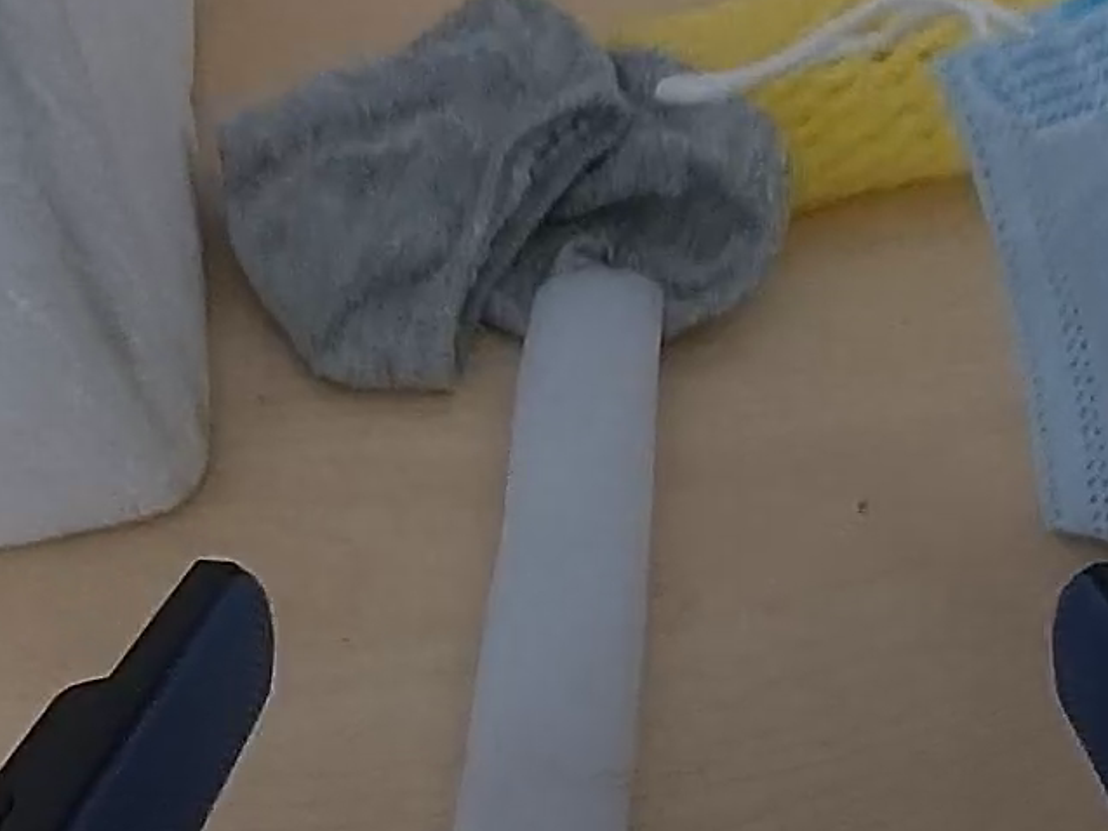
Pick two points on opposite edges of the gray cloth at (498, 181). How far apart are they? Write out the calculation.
True size ≈ 9.7 cm
Endpoints: (232, 245), (765, 118)
Size in the image = √((765 − 232)² + (245 − 118)²) = 548 px
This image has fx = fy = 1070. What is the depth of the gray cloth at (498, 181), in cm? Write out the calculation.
Distance = focal length × true size ÷ size in the image = 1070 × 9.7 ÷ 548 = 18.9 cm
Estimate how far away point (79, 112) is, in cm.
10.7
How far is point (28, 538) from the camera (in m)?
0.15
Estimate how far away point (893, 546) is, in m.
0.16
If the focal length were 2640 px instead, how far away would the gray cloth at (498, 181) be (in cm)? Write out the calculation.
Distance = focal length × true size ÷ size in the image = 2640 × 9.7 ÷ 548 = 46.7 cm
